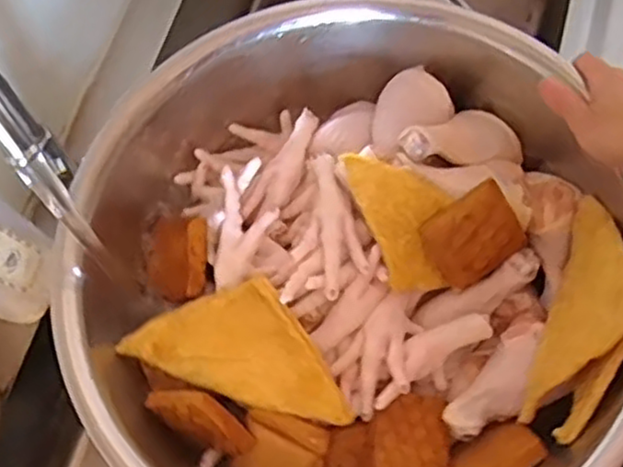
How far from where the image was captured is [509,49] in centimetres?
57.5

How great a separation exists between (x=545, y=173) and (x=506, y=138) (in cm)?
4.5

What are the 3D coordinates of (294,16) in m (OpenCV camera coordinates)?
(-0.014, -0.181, 0.597)

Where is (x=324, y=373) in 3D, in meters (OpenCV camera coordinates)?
(0.010, 0.103, 0.525)

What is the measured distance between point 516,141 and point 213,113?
0.894 feet

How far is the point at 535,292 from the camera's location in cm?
61.0

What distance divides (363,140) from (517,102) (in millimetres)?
137

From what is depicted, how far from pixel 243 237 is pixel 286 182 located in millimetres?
64

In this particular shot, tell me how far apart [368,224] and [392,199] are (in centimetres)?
2.8

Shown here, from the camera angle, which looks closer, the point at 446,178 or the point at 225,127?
the point at 446,178

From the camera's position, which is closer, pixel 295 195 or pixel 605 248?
pixel 605 248

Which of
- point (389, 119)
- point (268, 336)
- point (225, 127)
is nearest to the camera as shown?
point (268, 336)

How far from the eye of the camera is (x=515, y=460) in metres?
0.521

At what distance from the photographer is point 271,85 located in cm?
66.8

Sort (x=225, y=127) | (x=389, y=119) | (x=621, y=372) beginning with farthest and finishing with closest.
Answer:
(x=225, y=127) > (x=389, y=119) > (x=621, y=372)

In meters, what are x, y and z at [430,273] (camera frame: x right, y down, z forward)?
(0.094, 0.032, 0.563)

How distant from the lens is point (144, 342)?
1.833ft

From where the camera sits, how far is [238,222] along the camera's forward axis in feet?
1.894

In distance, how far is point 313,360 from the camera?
0.528 meters

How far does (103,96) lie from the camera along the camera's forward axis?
30.70 inches

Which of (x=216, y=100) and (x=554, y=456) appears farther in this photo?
(x=216, y=100)

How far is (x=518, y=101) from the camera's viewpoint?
2.007ft

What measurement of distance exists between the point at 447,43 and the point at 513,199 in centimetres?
14.5
